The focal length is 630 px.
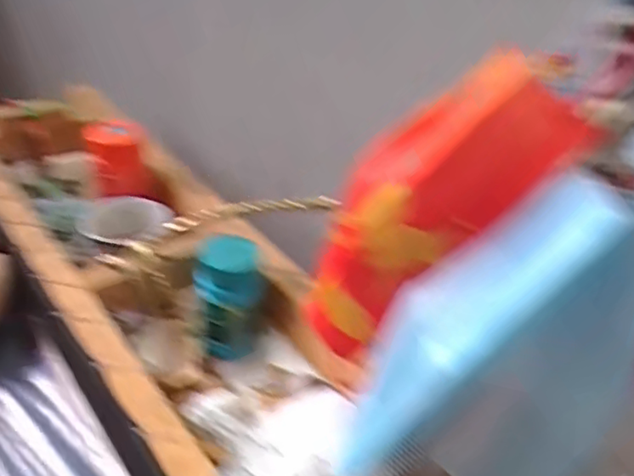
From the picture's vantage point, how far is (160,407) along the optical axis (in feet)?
1.219

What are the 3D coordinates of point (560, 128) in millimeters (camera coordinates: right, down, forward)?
(89, -40, 228)

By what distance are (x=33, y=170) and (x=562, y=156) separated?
53.1 centimetres

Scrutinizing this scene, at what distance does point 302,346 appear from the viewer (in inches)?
17.54

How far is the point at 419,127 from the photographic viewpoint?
0.832 ft

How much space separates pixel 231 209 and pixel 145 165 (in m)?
0.188

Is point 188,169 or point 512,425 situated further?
point 188,169

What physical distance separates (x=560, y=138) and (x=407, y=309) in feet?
0.312

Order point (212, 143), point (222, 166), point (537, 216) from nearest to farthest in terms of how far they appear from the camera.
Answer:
point (537, 216) < point (212, 143) < point (222, 166)

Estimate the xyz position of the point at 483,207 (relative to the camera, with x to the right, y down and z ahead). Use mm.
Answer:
(68, -12, 256)

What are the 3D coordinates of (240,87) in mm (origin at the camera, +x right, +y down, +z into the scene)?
(-64, -126, 526)

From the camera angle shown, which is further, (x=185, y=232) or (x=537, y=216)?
(x=185, y=232)

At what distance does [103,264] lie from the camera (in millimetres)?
474

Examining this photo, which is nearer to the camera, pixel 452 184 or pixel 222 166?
pixel 452 184

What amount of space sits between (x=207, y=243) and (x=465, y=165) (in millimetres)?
282

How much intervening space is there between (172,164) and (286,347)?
0.257 metres

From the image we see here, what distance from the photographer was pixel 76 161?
665mm

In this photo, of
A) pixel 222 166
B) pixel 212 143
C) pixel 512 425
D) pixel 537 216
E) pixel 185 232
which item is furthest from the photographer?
pixel 222 166

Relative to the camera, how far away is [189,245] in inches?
19.20

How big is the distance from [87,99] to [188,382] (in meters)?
0.364

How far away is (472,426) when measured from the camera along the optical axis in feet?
0.913

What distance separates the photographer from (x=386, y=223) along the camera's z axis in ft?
0.889

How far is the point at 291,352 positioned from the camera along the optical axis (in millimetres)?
486
